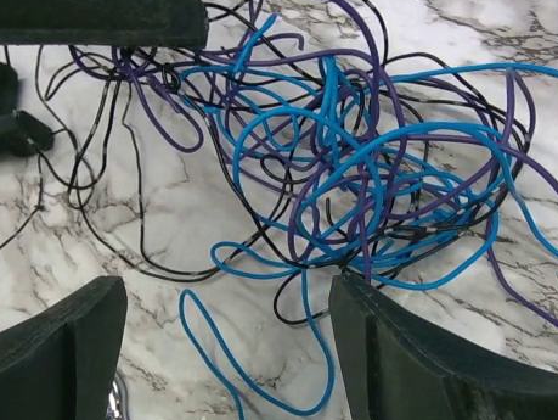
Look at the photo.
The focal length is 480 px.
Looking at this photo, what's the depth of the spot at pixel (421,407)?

0.075 m

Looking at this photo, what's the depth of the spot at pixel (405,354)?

0.084 m

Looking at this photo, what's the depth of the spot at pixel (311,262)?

0.192 m

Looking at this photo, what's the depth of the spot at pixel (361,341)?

0.113 m

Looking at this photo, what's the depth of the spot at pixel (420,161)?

0.195 m

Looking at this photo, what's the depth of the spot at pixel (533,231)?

0.172 m

